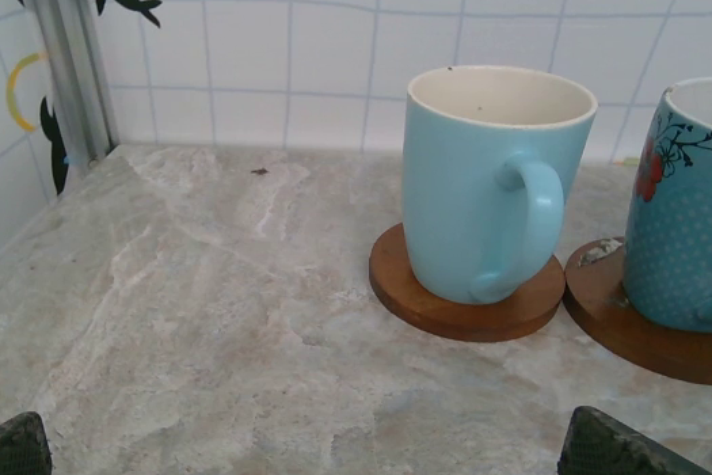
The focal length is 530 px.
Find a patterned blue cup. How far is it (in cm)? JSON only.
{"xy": [680, 225], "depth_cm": 22.9}
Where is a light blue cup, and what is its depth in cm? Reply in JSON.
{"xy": [495, 135], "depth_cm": 21.1}
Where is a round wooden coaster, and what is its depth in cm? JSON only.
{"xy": [522, 314], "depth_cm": 27.6}
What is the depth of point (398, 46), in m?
0.45
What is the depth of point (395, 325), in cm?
28.6
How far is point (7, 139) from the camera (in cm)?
42.0
